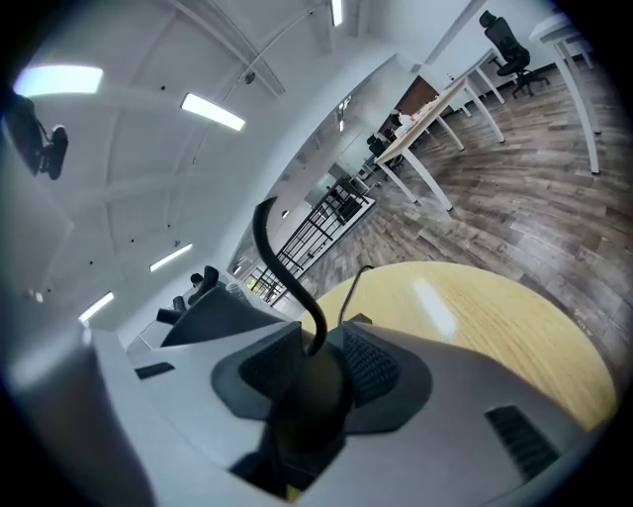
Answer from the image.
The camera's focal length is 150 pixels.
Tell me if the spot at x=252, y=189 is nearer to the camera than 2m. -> No.
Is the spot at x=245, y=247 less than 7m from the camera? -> Yes.
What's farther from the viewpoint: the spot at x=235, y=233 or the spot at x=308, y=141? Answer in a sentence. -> Of the spot at x=235, y=233 and the spot at x=308, y=141, the more remote from the camera is the spot at x=235, y=233.
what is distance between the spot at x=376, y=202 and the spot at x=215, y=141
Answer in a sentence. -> A string stretched from the spot at x=376, y=202 to the spot at x=215, y=141 would measure 3.81m.
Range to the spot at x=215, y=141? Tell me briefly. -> The spot at x=215, y=141 lies at roughly 2.37m from the camera.
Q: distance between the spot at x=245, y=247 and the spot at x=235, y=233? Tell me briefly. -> The spot at x=245, y=247 and the spot at x=235, y=233 are 1.12m apart.
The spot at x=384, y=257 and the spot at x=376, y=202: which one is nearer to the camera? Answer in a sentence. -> Looking at the spot at x=384, y=257 and the spot at x=376, y=202, the camera sits closer to the spot at x=384, y=257.
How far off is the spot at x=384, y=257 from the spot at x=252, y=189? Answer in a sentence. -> Taking depth into account, the spot at x=252, y=189 and the spot at x=384, y=257 are 3.44m apart.
